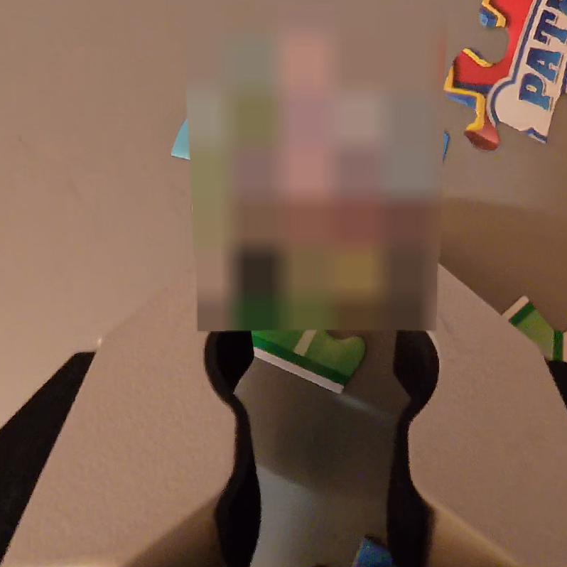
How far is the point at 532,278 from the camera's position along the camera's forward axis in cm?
15.4

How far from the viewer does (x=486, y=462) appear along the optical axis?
2.89 inches

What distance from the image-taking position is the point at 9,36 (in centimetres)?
15.9

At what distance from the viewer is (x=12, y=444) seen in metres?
0.08
